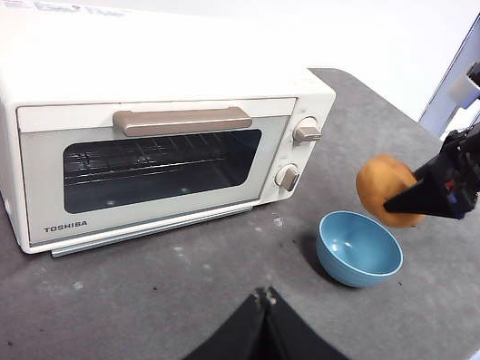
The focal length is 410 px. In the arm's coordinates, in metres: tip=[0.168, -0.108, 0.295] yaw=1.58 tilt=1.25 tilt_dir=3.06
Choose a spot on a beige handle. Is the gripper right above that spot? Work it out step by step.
Beige handle: pixel (206, 120)
Going straight down, the gripper lands: below the picture
Offset right in the picture ≈ -0.034 m
Offset up in the picture ≈ 0.290 m
Picture right, in the arm's axes = (cos(yaw), sin(yaw)) = (cos(1.58), sin(1.58)) = (-0.009, 1.000)
Picture up, in the arm's axes = (-sin(yaw), cos(yaw)) = (-1.000, -0.009)
Move = offset right * picture right + offset up * picture up = -0.034 * (-0.009, 1.000) + 0.290 * (-1.000, -0.009) = (-0.290, -0.037) m
Goal = tip + move = (0.168, -0.108) + (-0.290, -0.037) = (-0.122, -0.145) m
Length of the move = sqrt((-0.290)^2 + (-0.037)^2) = 0.292 m
Lined up (within 0.02 m)? 0.292 >= 0.02, so no
